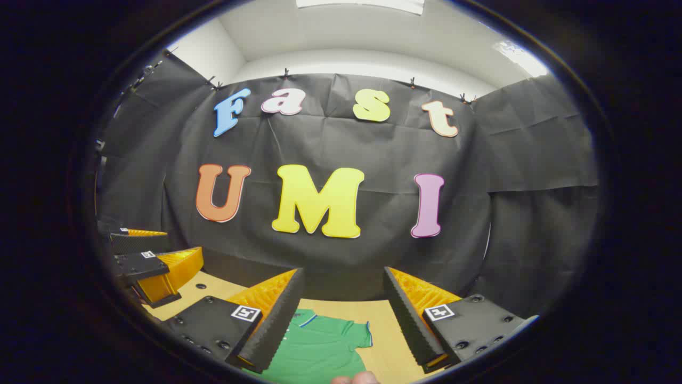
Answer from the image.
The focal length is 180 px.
Given the surface at 341,222 and the surface at 351,86, the farther one from the lens is the surface at 351,86.
The surface at 211,195 has a depth from the camera of 0.602 m.
Looking through the camera, the surface at 330,172 is about 0.681 m away.
The distance of the surface at 482,226 from the surface at 323,110 is about 1.087 m.
The range from the camera to the surface at 469,178 is 0.709 m.
The surface at 323,110 has a depth from the camera of 0.752 m.
